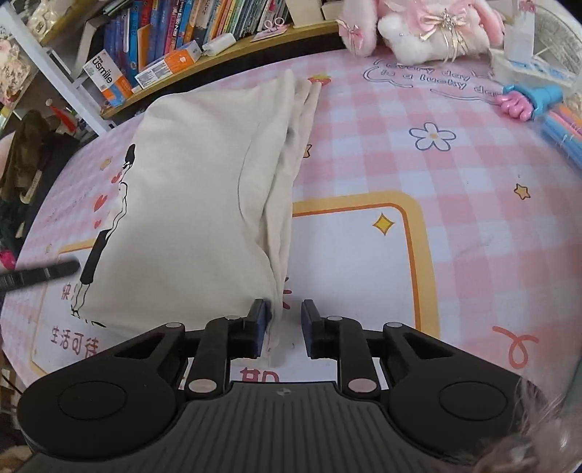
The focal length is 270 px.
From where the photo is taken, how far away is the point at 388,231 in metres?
0.17

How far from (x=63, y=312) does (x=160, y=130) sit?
10.79 inches

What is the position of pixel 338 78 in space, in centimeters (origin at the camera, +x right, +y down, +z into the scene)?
(7.3, -20.5, 29.3)

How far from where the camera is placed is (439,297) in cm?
14.1

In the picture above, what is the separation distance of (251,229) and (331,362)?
3.80 inches

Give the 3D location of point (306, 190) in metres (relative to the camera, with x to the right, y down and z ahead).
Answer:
(0.021, -0.041, 0.217)

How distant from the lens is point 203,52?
0.41 m

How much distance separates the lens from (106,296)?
0.676 ft

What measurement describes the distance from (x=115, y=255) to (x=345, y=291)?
0.20 metres

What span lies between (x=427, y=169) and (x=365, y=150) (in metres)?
0.06

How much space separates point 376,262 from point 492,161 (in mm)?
141

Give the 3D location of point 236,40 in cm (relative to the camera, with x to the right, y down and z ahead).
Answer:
(-8.5, -38.6, 41.4)

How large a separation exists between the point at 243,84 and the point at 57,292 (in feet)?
1.39

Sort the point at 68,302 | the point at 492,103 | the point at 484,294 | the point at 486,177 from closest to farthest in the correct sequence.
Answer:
1. the point at 484,294
2. the point at 486,177
3. the point at 492,103
4. the point at 68,302

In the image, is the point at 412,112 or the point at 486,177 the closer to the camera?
the point at 486,177

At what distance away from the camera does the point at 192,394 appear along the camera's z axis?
0.177ft

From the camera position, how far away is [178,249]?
0.20 meters

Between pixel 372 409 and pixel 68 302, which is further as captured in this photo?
pixel 68 302

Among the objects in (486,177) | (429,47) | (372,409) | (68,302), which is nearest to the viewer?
(372,409)

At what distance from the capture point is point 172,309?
18.0 cm

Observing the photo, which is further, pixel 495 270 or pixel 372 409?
pixel 495 270

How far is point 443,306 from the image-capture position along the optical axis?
0.452ft

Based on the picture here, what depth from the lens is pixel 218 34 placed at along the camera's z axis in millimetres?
408
